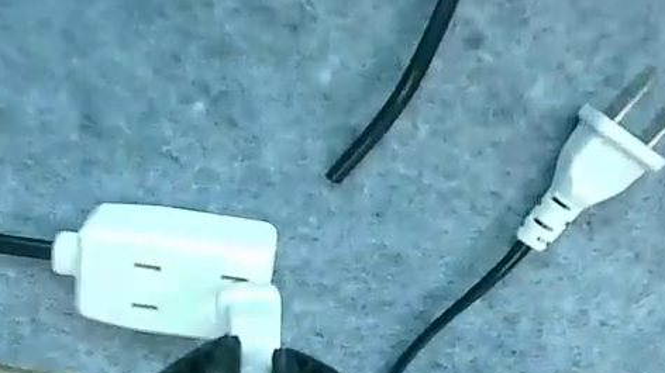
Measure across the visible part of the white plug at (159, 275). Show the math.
Physical span ≈ 3.3 cm
Opposite edges: (151, 331), (171, 207)
Span in pixels = √((171 - 151)² + (331 - 207)²) = 126 px
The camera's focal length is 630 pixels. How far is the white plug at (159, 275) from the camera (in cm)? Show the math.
Distance from the camera = focal length · physical span / span in pixels = 630 · 3.3 / 126 = 16.5 cm
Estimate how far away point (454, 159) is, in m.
0.168
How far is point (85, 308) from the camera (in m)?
0.164
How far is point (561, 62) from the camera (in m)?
0.158
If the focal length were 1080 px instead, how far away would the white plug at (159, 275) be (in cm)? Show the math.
Distance from the camera = focal length · physical span / span in pixels = 1080 · 3.3 / 126 = 28.3 cm
